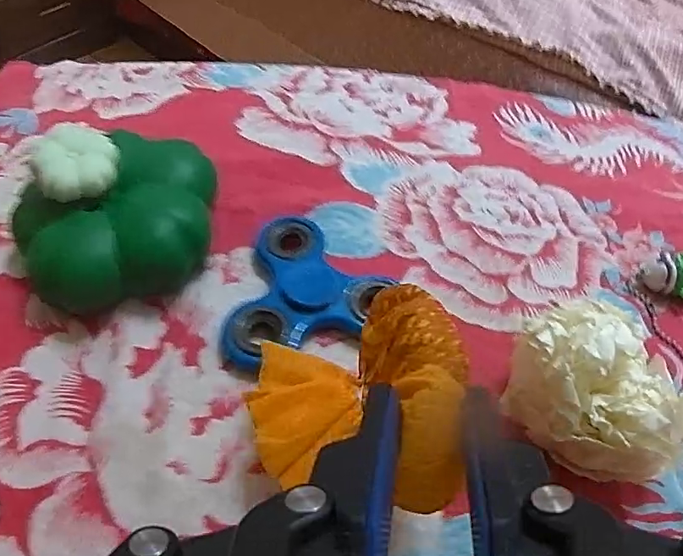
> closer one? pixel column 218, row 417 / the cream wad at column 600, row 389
the cream wad at column 600, row 389
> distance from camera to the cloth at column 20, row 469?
6 in
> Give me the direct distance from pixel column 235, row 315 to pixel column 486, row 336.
4 in
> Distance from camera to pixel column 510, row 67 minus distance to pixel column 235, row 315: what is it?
18 in
